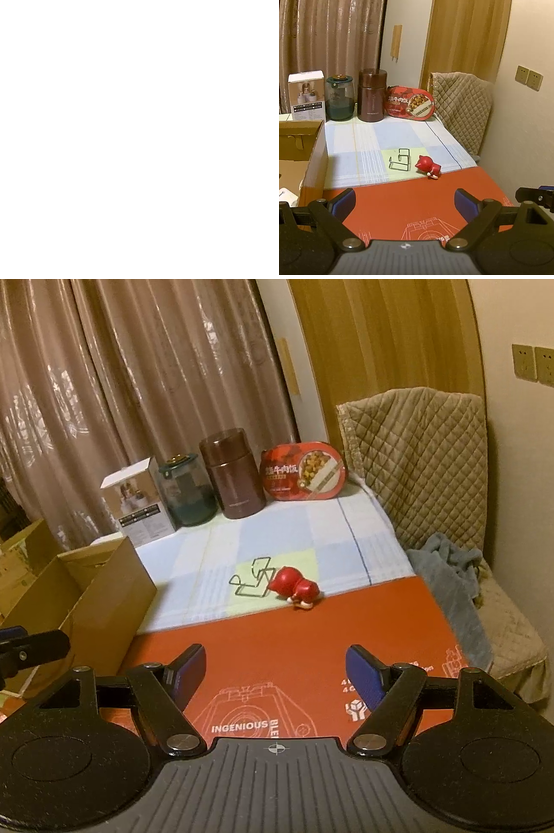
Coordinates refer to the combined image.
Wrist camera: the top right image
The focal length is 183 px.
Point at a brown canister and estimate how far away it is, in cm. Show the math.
Location: (372, 99)
Endpoints: (357, 94), (385, 96)
Apparent span = sqrt((385 - 357)^2 + (96 - 94)^2) = 28 px
Physical span: about 10.7 cm
Distance from the camera = focal length * physical span / apparent span = 183 * 10.7 / 28 = 69.9 cm
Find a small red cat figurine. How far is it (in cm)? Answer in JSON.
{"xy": [428, 166], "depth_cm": 48.1}
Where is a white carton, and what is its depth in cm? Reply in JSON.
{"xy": [307, 99], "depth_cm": 56.1}
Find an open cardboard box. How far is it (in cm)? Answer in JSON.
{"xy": [315, 148], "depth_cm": 33.1}
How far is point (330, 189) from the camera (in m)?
0.406
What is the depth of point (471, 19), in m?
0.692
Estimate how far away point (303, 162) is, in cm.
45.9
